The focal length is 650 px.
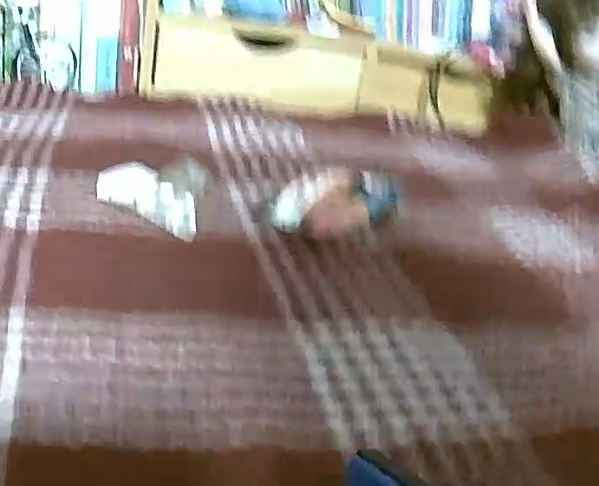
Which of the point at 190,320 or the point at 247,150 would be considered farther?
the point at 247,150

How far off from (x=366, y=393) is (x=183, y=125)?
0.35 meters

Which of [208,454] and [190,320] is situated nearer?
[208,454]

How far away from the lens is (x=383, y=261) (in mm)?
383

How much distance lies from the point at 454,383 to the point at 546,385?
0.178ft

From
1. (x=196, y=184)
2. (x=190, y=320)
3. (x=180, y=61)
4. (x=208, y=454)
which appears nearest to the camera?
(x=208, y=454)

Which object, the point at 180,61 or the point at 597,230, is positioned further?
the point at 180,61

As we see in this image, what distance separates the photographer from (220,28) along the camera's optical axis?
0.66m

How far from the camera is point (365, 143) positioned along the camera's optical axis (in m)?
0.60

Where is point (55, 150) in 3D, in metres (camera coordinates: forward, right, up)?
(0.436, -0.171, 0.069)

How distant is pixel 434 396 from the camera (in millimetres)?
276

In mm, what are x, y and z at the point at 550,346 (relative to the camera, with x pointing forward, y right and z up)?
(338, 142, -54)

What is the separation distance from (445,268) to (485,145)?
0.35 meters

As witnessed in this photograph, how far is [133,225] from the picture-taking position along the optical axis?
355 mm

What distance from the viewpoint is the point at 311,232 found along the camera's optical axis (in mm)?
379

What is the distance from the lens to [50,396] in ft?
0.72

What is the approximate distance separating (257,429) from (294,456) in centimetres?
1.8

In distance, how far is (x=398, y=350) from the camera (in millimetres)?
301

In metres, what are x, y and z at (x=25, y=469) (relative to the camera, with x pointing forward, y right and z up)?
(0.188, -0.087, -0.074)

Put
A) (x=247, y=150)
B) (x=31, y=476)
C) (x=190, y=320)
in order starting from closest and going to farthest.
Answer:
(x=31, y=476)
(x=190, y=320)
(x=247, y=150)

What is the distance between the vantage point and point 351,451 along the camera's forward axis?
0.23 m

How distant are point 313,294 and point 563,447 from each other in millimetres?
147

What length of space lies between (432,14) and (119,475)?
688 millimetres
